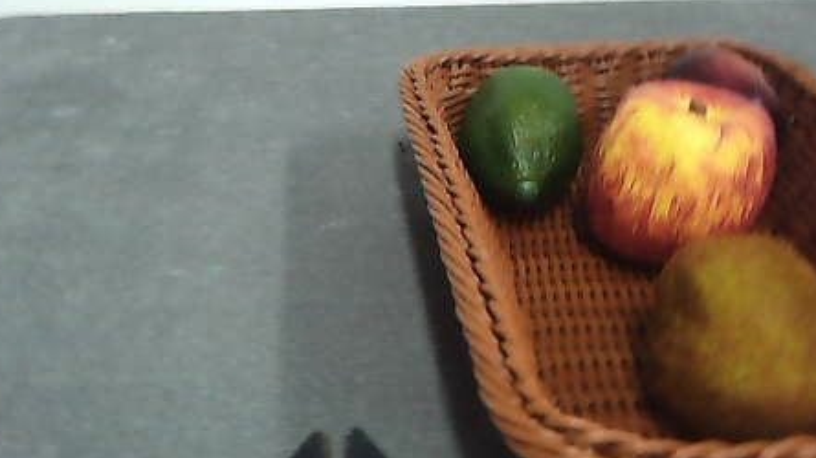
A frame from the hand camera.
Q: is the basket seen at x=545, y=411 left of the gripper? Yes or no?
A: no
Q: Horizontally in the image, is the apple seen at x=679, y=167 on the left or the right of the basket seen at x=545, y=411?
A: right
Q: depth relative to the camera, the basket seen at x=545, y=411 vs the apple seen at x=679, y=167: farther or closer?
A: closer
Q: Which vertical direction in the frame gets the basket seen at x=545, y=411 over to the apple seen at x=679, y=167?
A: up
